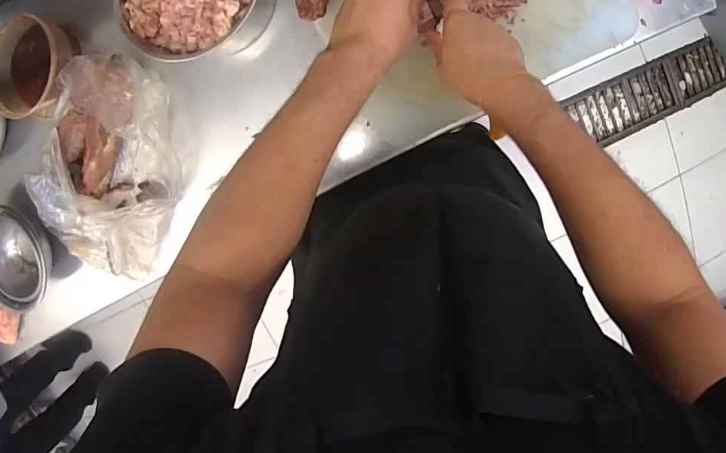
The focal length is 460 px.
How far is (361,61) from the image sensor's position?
0.414m

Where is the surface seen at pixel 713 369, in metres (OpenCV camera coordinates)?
(0.228, 0.091, 0.224)

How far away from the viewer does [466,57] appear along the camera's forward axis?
0.409 m

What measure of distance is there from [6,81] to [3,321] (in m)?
0.420

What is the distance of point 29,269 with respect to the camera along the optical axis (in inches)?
23.93

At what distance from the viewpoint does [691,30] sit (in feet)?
4.026

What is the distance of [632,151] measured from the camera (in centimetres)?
136.3

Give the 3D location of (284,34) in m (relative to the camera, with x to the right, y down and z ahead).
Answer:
(-0.095, -0.240, 0.537)

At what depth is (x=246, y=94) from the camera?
554mm

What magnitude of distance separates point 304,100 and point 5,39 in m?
0.494

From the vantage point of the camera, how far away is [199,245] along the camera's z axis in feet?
1.117

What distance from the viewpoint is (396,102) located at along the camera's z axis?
1.738 ft

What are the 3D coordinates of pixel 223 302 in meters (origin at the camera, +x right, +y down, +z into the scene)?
(-0.103, 0.057, 0.330)

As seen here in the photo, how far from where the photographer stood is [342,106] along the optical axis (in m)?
0.406
